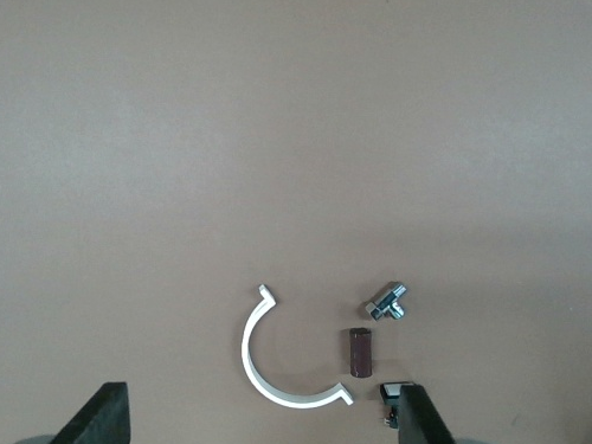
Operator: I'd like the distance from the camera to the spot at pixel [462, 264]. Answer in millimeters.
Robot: 625 mm
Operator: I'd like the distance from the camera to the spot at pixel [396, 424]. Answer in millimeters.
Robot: 621 mm
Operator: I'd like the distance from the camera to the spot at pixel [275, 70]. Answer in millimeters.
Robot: 592 mm
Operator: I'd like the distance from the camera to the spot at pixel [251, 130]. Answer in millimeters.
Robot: 596 mm
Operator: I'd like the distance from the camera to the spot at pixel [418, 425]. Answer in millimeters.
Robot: 126 mm
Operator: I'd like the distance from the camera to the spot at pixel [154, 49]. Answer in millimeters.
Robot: 582 mm
